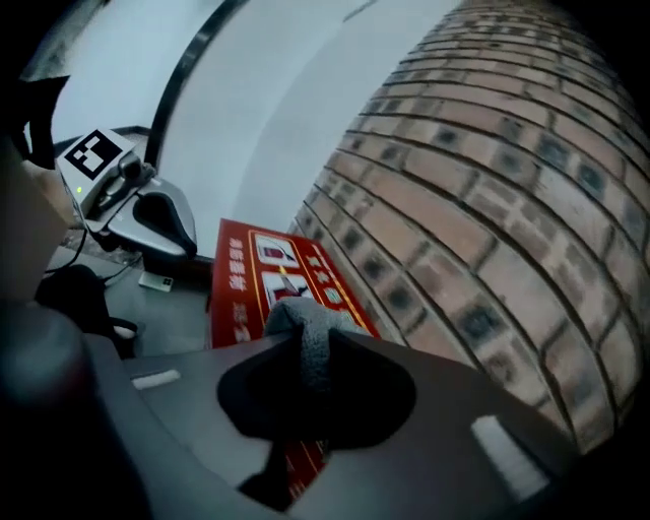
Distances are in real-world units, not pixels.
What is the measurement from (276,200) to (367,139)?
30.3 centimetres

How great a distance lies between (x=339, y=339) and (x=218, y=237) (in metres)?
0.193

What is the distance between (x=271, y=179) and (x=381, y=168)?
0.308 m

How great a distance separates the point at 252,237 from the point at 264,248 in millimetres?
27

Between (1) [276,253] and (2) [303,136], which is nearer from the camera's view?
(1) [276,253]

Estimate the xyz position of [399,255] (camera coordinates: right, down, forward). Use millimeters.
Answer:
(111, 1, 212)

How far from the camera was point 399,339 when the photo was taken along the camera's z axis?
0.186m

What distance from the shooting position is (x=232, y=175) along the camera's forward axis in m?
0.462

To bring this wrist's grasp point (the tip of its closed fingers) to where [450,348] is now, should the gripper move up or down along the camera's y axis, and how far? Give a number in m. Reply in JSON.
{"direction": "down", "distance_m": 0.059}

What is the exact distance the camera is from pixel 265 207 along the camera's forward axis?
1.488 feet

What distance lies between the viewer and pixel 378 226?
24.9cm

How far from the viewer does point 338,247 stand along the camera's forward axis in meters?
0.312

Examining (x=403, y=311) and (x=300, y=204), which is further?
(x=300, y=204)

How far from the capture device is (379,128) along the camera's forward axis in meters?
0.274

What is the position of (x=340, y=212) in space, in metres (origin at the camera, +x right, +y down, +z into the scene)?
(0.037, -0.091, 0.326)

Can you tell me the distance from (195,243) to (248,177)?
0.375 m

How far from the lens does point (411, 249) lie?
199 mm

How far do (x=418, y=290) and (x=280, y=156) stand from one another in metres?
0.459

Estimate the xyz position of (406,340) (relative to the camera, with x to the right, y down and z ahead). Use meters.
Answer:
(0.113, 0.117, 0.178)

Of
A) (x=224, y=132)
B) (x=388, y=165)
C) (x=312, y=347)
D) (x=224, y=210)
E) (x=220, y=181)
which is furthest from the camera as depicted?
(x=224, y=210)

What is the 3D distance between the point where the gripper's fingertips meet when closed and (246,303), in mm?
74

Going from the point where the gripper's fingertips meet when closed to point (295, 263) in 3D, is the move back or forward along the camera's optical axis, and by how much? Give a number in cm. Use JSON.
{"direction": "forward", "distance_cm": 12.2}

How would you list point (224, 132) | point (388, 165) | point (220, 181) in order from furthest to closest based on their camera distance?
point (220, 181) → point (224, 132) → point (388, 165)

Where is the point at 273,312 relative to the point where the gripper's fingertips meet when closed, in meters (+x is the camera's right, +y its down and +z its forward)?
(-0.032, -0.007, 0.007)

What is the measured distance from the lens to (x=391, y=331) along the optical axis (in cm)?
19.7

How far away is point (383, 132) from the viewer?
0.866 ft

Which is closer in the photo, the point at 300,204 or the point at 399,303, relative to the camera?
the point at 399,303
